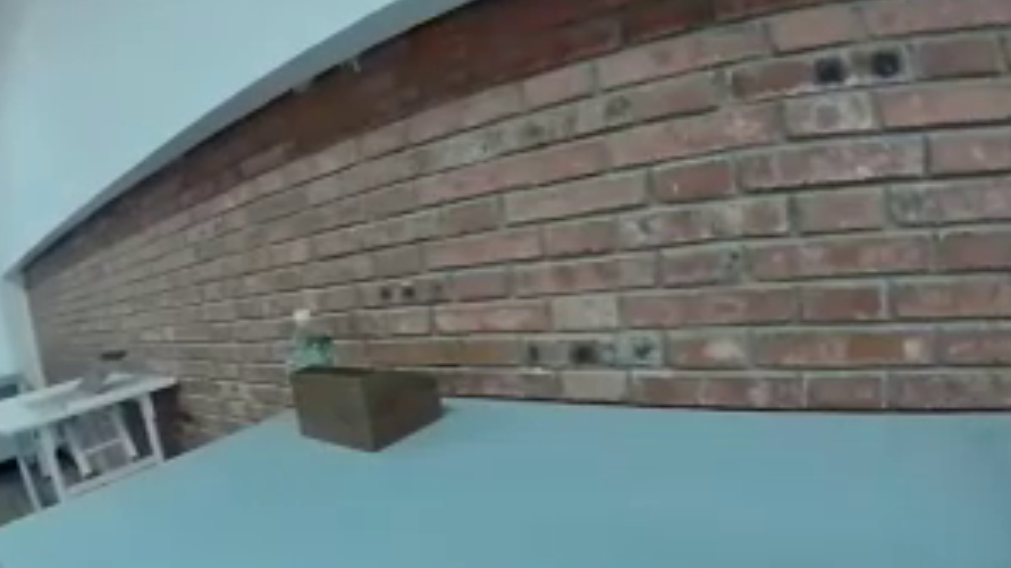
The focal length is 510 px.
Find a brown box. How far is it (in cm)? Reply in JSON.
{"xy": [352, 406], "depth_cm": 73.0}
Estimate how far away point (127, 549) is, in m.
0.52
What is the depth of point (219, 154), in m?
1.24
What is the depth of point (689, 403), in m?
0.70
